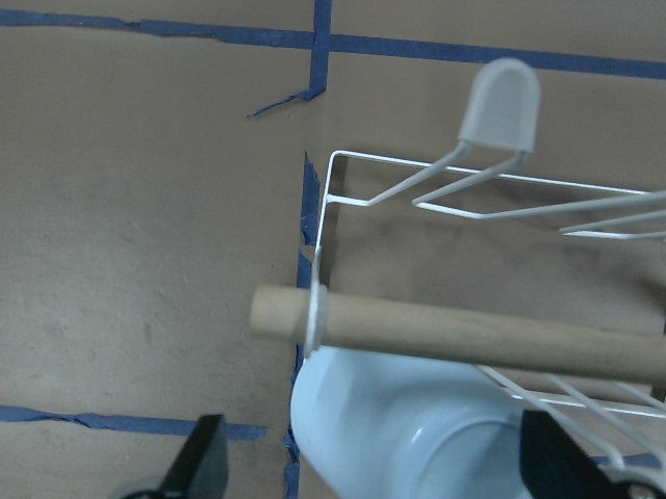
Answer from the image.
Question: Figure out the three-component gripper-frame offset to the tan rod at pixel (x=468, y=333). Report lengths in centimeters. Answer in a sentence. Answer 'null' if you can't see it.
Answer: Shift 2.0 cm right, 4.3 cm up and 4.1 cm back.

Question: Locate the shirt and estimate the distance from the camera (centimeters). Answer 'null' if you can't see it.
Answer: null

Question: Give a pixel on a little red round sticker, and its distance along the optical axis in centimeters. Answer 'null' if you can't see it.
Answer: null

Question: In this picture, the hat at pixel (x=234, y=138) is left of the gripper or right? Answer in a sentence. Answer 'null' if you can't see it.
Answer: null

